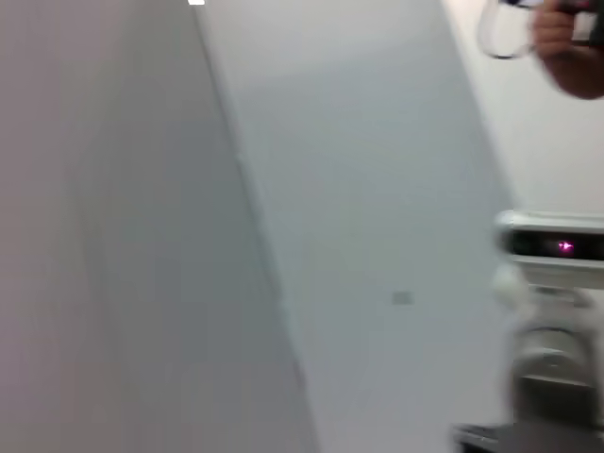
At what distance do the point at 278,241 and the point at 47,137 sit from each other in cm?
43.9

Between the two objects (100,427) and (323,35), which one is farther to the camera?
(323,35)

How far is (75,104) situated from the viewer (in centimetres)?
68.4

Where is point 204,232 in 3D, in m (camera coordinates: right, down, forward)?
(-0.135, 0.005, 0.849)

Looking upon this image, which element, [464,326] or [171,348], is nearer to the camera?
[171,348]

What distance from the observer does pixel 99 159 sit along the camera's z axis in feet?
2.256

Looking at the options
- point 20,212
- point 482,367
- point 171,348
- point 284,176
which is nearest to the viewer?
point 20,212

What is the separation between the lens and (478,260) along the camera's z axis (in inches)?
33.58

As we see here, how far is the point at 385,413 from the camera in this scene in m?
0.879

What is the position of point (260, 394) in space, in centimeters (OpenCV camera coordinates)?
(-5.1, 24.2, 84.2)

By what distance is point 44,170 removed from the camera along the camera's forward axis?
0.599m

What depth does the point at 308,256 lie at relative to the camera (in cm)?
95.0

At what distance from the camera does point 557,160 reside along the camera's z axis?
4.134 feet

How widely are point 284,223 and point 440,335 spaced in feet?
1.014

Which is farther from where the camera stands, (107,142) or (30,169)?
(107,142)

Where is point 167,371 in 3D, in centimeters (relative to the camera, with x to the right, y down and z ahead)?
(-14.8, 16.5, 66.9)

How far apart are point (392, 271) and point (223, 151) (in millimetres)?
360

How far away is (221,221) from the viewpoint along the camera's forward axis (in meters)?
0.910

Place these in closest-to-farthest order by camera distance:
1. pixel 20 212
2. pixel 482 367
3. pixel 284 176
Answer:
pixel 20 212 < pixel 482 367 < pixel 284 176

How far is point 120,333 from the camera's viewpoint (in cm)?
62.0

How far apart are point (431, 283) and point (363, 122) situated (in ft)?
0.928

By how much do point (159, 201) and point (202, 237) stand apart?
96 millimetres

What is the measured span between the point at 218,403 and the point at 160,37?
1.930 ft
